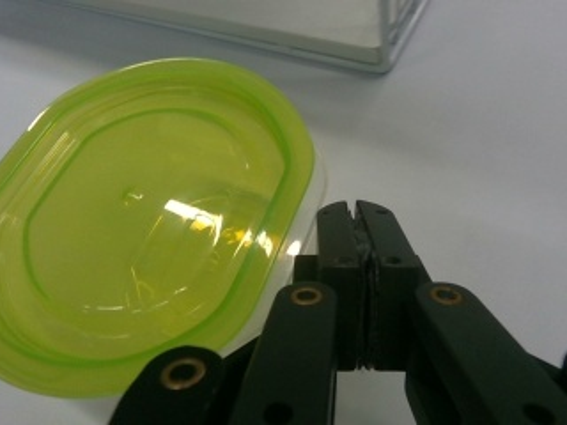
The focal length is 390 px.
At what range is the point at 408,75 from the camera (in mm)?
185

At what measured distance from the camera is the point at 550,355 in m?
0.119

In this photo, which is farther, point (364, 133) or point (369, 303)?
point (364, 133)

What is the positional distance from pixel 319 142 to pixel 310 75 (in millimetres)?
44

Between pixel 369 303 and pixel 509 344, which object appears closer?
pixel 509 344

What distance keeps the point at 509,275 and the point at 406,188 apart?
5.2 centimetres

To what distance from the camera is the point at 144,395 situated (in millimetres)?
54

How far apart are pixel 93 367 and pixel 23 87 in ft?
0.672

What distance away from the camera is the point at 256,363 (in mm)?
56

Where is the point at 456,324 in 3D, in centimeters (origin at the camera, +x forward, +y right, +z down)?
(6.1, 2.8, 1.8)

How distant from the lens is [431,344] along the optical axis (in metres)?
0.061

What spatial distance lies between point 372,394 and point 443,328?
0.082 m

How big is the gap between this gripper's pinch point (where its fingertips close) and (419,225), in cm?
5.3

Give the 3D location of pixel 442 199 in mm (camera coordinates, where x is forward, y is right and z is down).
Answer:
(153, 65, -5)

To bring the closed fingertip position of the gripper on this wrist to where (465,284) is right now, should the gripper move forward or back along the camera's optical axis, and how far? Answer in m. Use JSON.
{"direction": "forward", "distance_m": 0.025}

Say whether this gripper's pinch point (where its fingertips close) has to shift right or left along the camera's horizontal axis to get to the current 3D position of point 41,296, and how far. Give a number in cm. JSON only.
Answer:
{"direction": "left", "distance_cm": 12.3}

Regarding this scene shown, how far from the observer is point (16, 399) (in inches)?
6.52

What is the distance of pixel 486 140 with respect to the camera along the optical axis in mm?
159

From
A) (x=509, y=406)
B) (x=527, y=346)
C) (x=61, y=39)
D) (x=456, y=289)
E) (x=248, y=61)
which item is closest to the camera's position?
(x=509, y=406)

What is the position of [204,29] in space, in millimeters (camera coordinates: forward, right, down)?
(232, -46, -108)

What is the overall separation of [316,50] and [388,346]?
0.540 feet

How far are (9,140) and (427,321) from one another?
26.4 centimetres

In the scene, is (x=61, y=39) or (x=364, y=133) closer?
(x=364, y=133)

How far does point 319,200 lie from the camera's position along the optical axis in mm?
168

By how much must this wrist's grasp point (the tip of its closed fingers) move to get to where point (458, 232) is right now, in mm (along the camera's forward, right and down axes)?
(34, 49, 2)

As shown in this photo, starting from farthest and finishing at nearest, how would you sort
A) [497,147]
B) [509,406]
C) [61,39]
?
[61,39], [497,147], [509,406]

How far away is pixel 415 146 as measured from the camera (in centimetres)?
16.7
